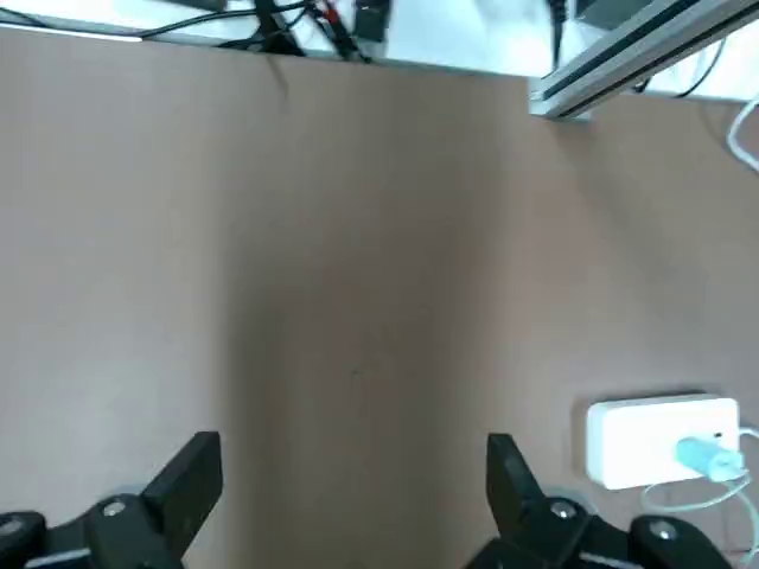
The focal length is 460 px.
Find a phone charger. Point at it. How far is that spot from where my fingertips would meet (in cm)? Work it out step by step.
Where the fingertips would meet: pixel (357, 440), depth ≈ 15.6 cm
Phone charger: pixel (707, 455), depth ≈ 48.1 cm
Ahead = object depth − fingertip depth = 48.1 − 15.6 = 32.5 cm
Right of the fingertips ≈ 35.2 cm
Down from the fingertips ≈ 12.3 cm
Total distance = √(ahead² + right² + down²) = √(32.5² + 35.2² + 12.3²) = 49.5 cm
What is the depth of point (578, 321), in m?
0.511
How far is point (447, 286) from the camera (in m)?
0.472
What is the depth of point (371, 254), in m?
0.451
